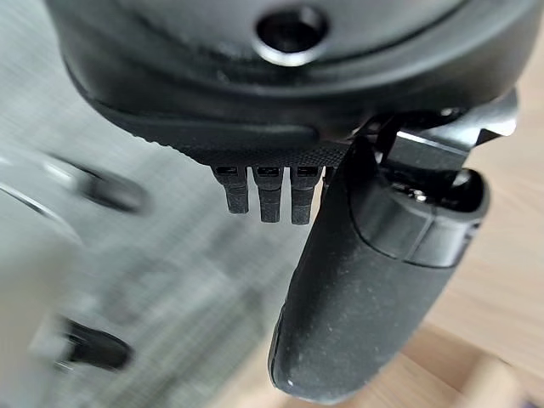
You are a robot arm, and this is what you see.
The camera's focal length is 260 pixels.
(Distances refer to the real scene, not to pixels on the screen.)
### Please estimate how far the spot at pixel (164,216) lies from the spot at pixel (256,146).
55.8 centimetres

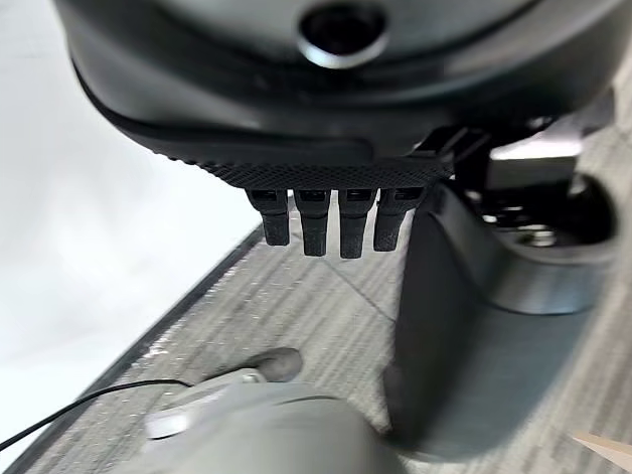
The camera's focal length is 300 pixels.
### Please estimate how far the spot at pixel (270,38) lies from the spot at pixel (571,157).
5.7 centimetres

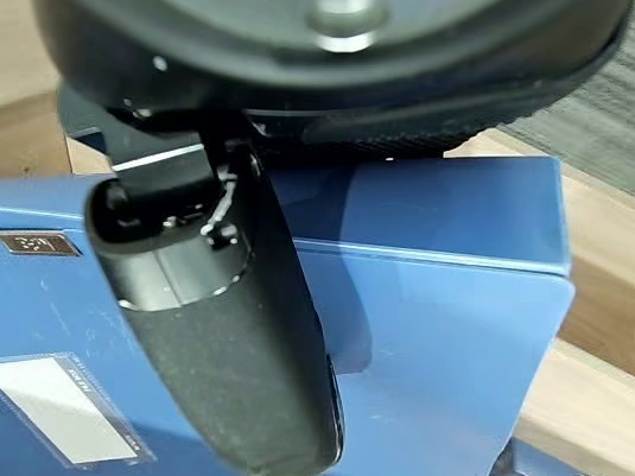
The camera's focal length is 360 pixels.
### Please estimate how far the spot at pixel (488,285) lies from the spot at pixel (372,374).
5.0 centimetres

